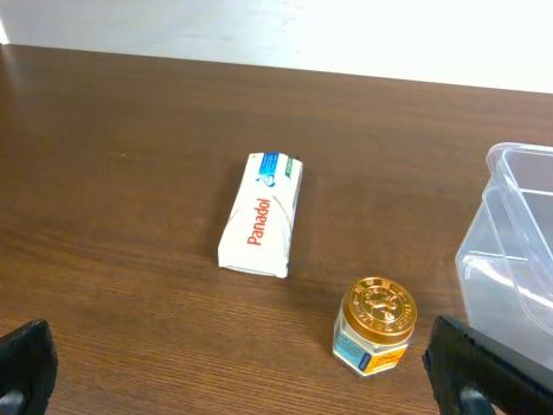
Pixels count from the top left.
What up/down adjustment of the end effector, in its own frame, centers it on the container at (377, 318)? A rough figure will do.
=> down: 0.08m
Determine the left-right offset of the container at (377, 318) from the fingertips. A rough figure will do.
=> right: 0.07m
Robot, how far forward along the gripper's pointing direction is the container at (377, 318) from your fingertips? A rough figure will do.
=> 0.09m
